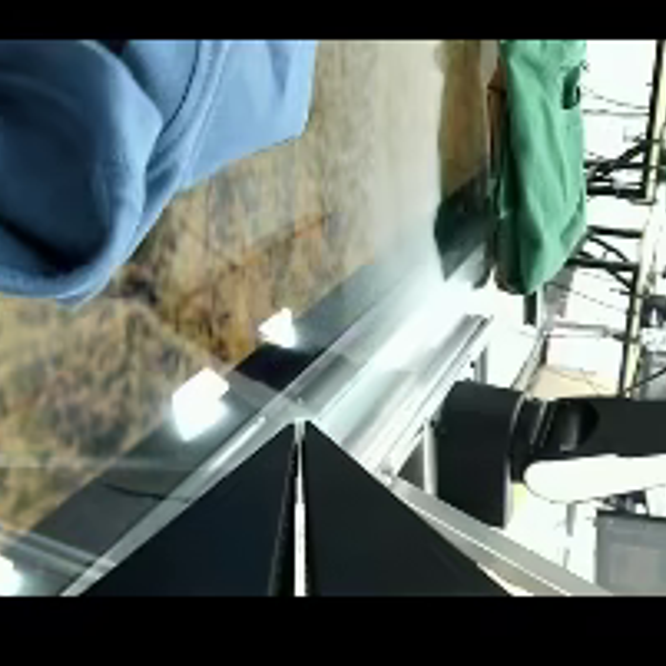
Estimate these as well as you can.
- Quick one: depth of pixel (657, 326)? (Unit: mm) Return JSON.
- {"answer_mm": 2801}
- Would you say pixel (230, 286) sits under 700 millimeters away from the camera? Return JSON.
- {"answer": true}
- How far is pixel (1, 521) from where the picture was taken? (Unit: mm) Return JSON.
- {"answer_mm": 323}
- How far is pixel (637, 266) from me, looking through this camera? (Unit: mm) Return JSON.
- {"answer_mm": 2720}
